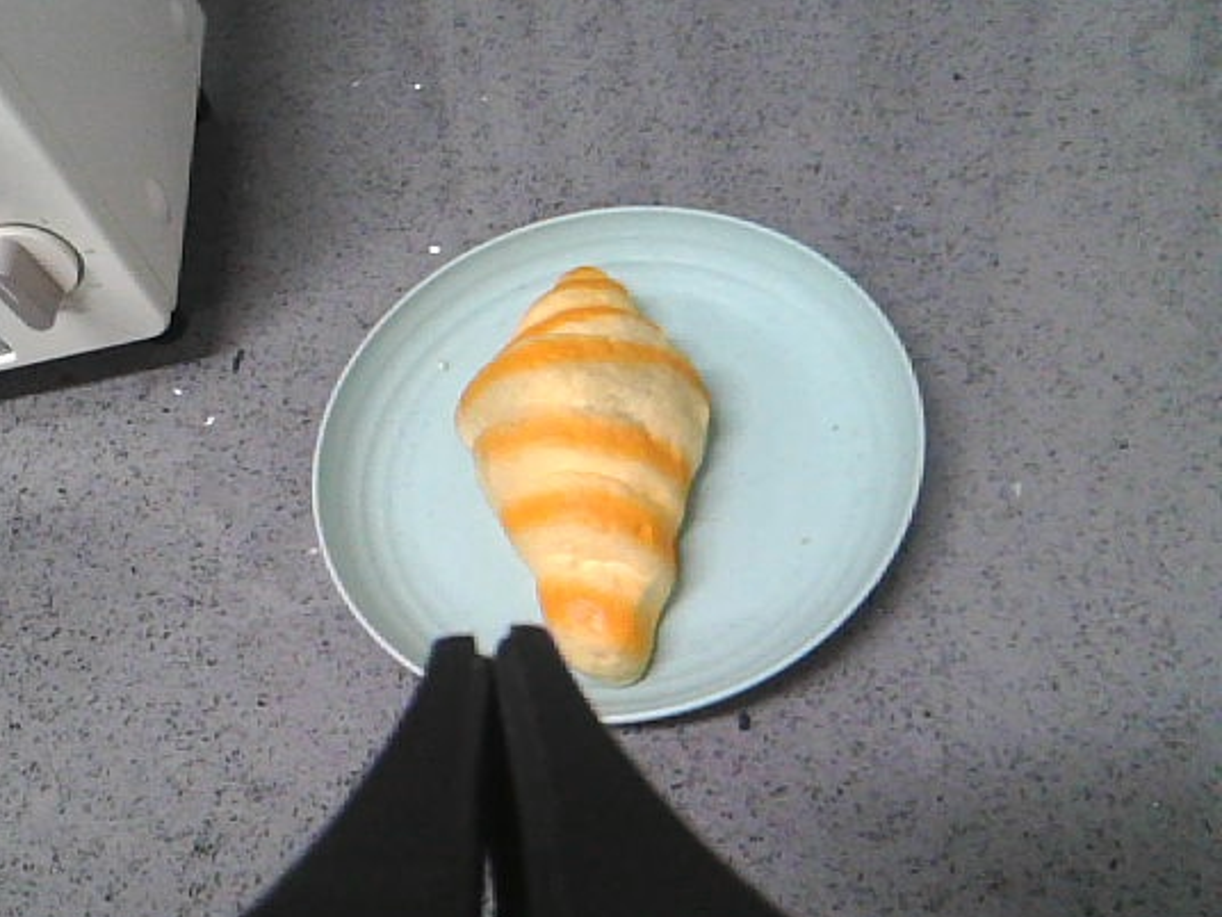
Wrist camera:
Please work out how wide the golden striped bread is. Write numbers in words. Seven centimetres
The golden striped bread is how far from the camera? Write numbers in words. Thirty-five centimetres
